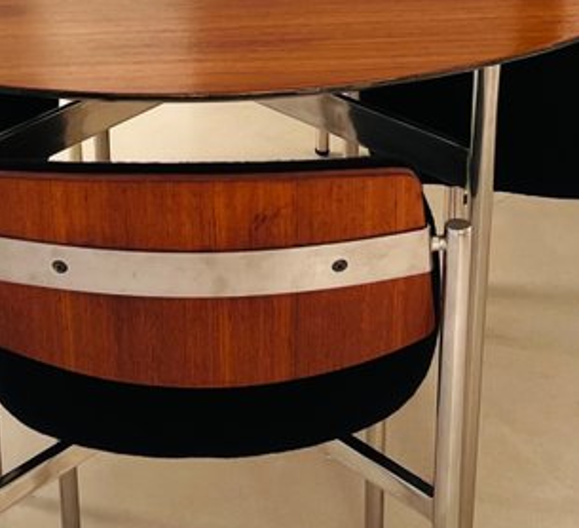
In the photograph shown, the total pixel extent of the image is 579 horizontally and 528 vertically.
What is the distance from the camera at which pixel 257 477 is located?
2366 mm

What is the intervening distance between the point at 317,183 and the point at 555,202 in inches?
65.6

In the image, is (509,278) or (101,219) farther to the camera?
(509,278)

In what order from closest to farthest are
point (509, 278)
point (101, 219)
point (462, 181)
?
point (101, 219)
point (462, 181)
point (509, 278)

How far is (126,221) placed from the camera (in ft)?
4.81

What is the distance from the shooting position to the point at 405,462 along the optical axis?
2.41m

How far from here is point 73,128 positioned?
6.88ft

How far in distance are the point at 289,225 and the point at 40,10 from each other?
15.8 inches

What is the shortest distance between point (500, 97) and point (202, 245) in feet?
2.70

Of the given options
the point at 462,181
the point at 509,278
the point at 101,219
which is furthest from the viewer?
the point at 509,278

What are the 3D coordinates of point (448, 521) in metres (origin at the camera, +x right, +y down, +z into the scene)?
(0.15, 0.24, 1.74)

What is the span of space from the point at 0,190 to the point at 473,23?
49 cm

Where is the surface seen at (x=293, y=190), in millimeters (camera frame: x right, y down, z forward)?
(3, -59, 1459)

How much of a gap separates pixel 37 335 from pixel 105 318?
0.23 ft

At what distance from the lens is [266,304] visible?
1527 mm

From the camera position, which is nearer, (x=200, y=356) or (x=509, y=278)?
(x=200, y=356)

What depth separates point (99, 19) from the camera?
66.7 inches

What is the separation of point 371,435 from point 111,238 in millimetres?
882

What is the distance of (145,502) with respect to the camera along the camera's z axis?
2.32m

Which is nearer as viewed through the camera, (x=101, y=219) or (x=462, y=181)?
(x=101, y=219)

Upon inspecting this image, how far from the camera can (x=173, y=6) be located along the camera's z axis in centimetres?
172

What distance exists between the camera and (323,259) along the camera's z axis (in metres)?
1.49

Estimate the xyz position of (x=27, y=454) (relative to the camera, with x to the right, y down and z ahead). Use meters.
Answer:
(-0.35, 0.26, 2.41)
